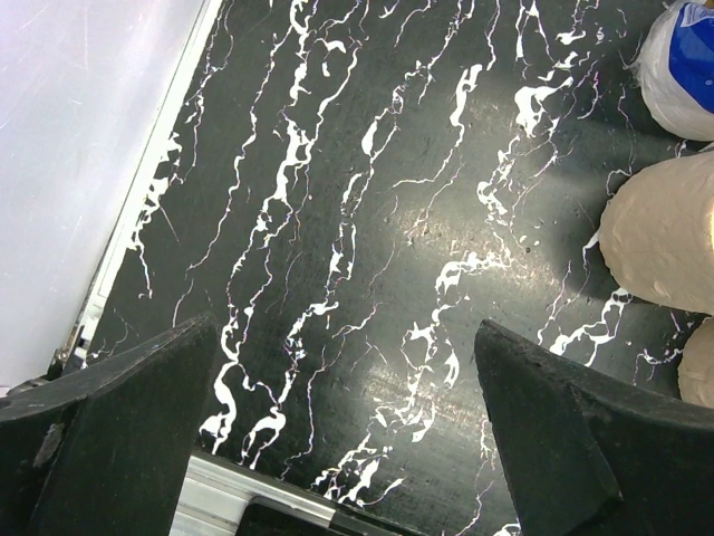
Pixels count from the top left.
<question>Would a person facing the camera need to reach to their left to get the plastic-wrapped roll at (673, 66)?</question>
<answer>yes</answer>
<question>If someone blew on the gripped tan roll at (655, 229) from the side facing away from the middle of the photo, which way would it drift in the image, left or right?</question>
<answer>left</answer>
